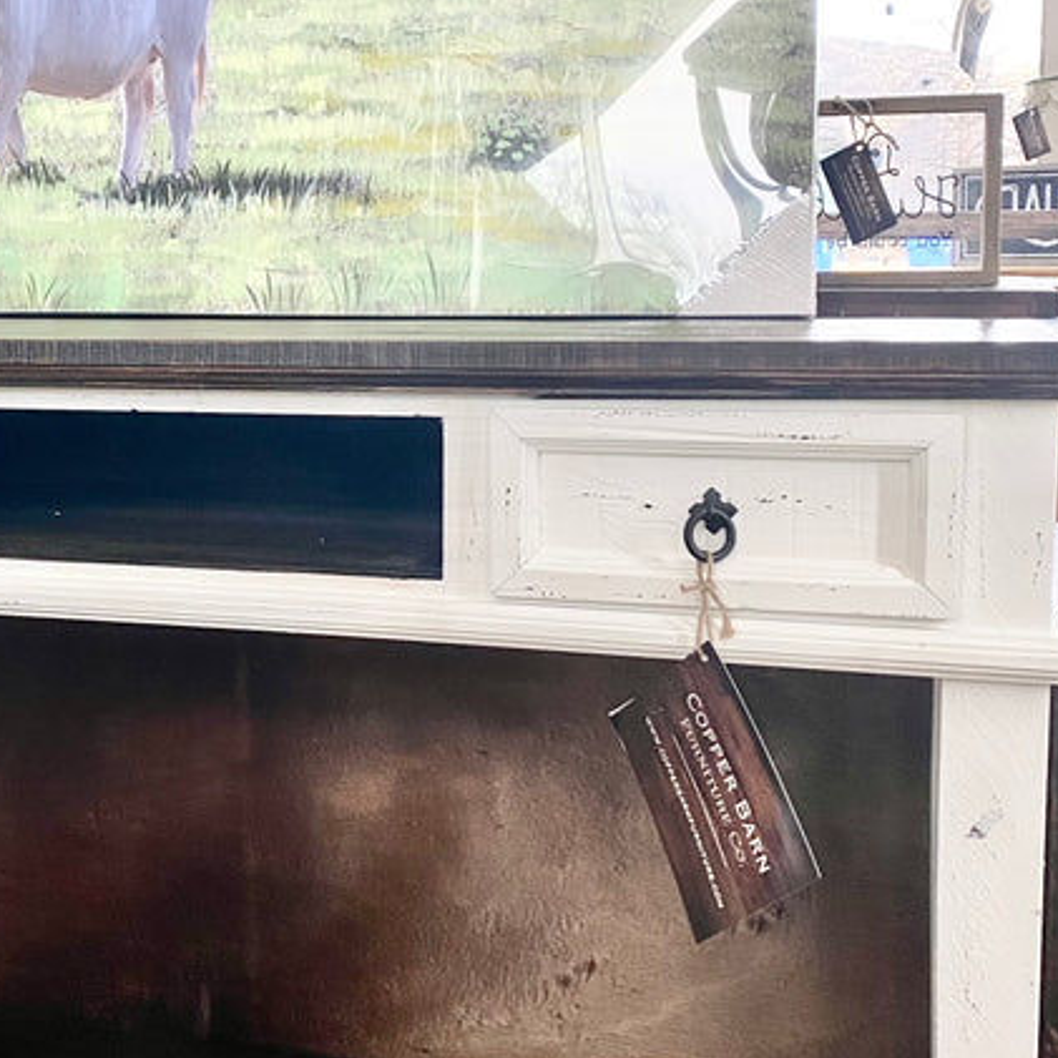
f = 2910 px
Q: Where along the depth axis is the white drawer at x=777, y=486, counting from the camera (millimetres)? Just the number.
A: 1869
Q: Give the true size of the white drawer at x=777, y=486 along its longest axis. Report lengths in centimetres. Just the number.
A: 29.8
